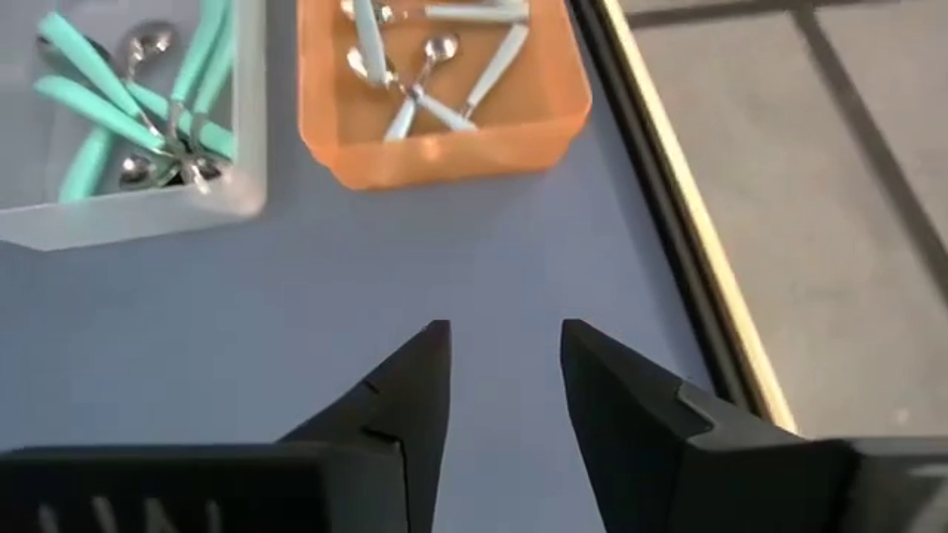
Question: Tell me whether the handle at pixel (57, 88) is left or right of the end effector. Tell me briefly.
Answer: Left, no doubt.

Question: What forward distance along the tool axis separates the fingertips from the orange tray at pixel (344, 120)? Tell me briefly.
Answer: Something like 0.298 m.

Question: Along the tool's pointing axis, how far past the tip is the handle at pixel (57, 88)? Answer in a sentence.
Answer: I'd say 0.280 m.

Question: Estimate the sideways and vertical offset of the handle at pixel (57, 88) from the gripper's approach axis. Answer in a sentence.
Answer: In the tool frame, pointing the fingers straight at the handle at pixel (57, 88) calls for a shift of 0.319 m to the left and 0.056 m up.

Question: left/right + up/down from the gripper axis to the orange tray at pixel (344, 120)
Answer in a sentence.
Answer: It's 0.112 m to the left and 0.031 m up in the gripper's frame.

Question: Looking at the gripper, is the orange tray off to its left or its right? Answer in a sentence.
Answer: I'm going with left.

